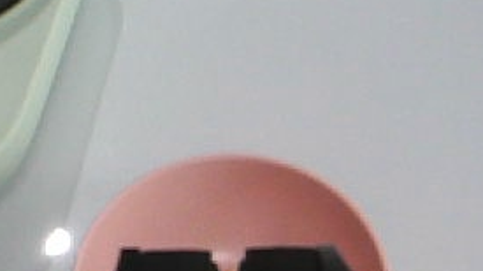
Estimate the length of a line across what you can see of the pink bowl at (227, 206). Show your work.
True size ~ 13.1 cm
Edges: (77, 254), (367, 225)
Size in pixels = sqrt((367 - 77)**2 + (254 - 225)**2) = 291 px
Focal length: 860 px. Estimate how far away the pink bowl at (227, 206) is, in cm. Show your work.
Distance from the camera = focal length * true size / size in pixels = 860 * 13.1 / 291 = 38.7 cm
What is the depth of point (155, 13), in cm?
57.2
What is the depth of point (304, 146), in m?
0.493
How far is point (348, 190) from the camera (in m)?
0.472
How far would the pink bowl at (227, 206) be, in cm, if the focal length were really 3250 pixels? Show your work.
Distance from the camera = focal length * true size / size in pixels = 3250 * 13.1 / 291 = 146.3 cm
